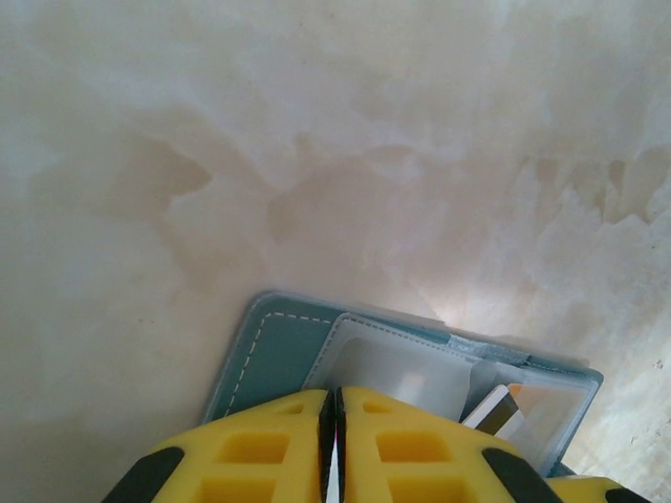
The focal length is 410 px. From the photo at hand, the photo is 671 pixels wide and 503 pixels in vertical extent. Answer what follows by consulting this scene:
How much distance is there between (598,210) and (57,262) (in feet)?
0.477

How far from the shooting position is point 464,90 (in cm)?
8.7

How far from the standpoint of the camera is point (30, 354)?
63 millimetres

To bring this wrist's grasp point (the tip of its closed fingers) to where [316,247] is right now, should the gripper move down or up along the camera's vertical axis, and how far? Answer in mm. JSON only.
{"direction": "up", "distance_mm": 36}

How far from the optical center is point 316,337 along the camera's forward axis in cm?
8.8

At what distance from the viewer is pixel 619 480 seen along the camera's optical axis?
0.810 feet

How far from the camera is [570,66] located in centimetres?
10.1

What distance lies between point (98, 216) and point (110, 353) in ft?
0.078

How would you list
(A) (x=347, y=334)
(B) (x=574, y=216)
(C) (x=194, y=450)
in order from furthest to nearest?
1. (B) (x=574, y=216)
2. (A) (x=347, y=334)
3. (C) (x=194, y=450)

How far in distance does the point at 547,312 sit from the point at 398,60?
10.1cm

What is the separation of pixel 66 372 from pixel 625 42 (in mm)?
149

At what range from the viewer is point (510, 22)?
0.087m

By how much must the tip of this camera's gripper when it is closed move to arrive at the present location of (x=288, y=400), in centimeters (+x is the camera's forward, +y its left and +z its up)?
(-1.3, 0.9, 0.6)

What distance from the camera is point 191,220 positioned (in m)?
0.068

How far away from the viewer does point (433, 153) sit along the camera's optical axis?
0.089m

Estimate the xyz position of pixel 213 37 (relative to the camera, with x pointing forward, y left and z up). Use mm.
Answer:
(61, 17, 32)

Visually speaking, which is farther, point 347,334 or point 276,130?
point 347,334

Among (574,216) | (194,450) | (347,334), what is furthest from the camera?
(574,216)

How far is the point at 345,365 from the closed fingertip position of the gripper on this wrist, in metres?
0.009

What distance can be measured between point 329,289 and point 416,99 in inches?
1.67

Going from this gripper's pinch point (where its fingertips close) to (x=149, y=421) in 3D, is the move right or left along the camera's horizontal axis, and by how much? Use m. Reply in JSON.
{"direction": "left", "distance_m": 0.034}

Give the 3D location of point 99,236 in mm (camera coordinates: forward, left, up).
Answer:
(62, 35, 3)

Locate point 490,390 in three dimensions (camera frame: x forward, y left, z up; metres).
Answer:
(0.130, -0.051, -0.043)

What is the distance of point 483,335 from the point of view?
122 mm

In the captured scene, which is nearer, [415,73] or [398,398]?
[415,73]

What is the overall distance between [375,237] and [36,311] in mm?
62

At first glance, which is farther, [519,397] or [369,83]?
[519,397]
